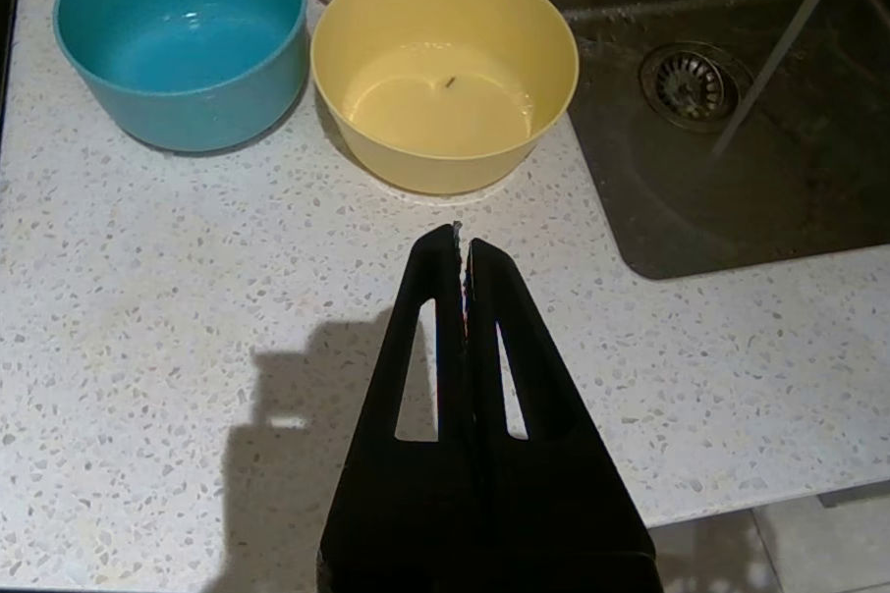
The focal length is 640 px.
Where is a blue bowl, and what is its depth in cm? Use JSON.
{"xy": [180, 1], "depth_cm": 33.9}
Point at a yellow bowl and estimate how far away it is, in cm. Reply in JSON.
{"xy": [446, 57], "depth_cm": 34.5}
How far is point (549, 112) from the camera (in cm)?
30.6
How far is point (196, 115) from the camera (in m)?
0.284
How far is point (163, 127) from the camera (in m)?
0.291
